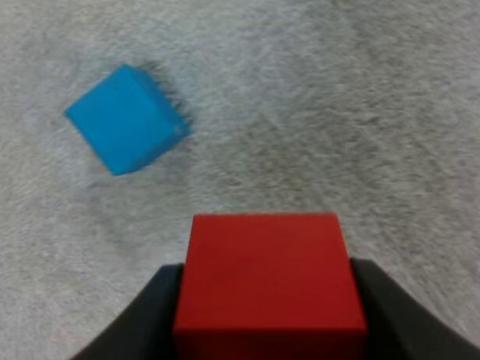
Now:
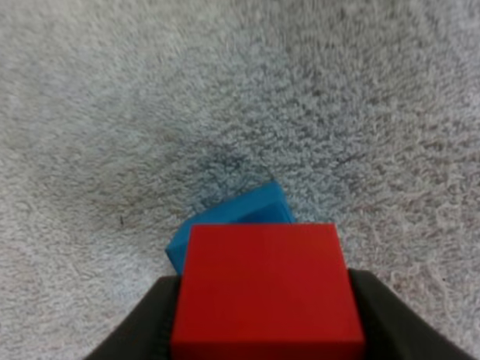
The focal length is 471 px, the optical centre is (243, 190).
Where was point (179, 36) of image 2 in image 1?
out of view
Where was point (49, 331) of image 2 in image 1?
[22, 210]
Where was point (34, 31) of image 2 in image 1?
out of view
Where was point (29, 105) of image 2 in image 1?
out of view
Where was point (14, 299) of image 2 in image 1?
out of view
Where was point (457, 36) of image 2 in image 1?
out of view
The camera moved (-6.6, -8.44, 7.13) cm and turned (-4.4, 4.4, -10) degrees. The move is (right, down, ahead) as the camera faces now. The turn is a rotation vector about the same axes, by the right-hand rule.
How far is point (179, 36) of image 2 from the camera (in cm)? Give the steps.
Match in image 1: out of view, so can't triangulate
Depth ≈ 16.1 cm
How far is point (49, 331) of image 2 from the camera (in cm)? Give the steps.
Match in image 1: (22, 210)
Lens distortion: small
Corrected for the turn = (22, 210) rotated by (4.4, -4.4, 10) degrees = (-21, 130)
Parallax in y = 130 - 331 = -201 px
Pixels from centre = 130 - 190 = -60 px
Depth = (focal length * move down - pixels from centre * move ahead) / parallax = (471 * (-8.44) - (-60) * 7.13) / (-201) = (-3975.24 - (-427.8)) / (-201) = -3547.44 / (-201) = 17.6 cm
